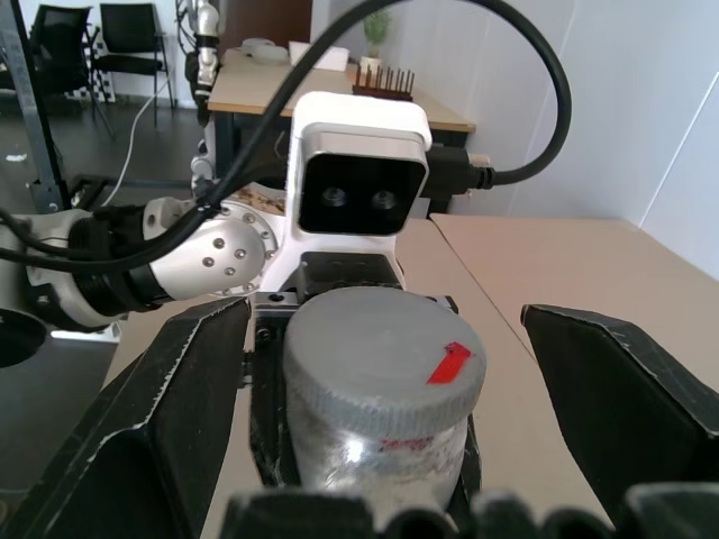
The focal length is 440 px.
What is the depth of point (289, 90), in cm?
14.6
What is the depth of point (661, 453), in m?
0.06
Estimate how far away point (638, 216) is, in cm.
82.5
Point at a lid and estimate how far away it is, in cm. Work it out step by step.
Location: (383, 349)
Edge pixels: (286, 337), (480, 389)
Apparent size = √((480 - 286)² + (389 - 337)²) = 201 px
Real size ≈ 4.1 cm
Distance = focal length × real size / apparent size = 440 × 4.1 / 201 = 9.0 cm
